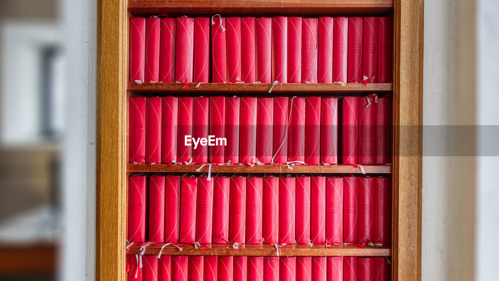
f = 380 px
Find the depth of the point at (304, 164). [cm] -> Around 96.1 centimetres.
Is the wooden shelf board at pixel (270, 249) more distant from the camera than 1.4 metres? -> No
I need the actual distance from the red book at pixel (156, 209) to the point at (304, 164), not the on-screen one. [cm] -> They're about 39.7 centimetres apart.
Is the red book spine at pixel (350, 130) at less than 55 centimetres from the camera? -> No
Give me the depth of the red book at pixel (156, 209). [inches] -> It's 38.1 inches away.
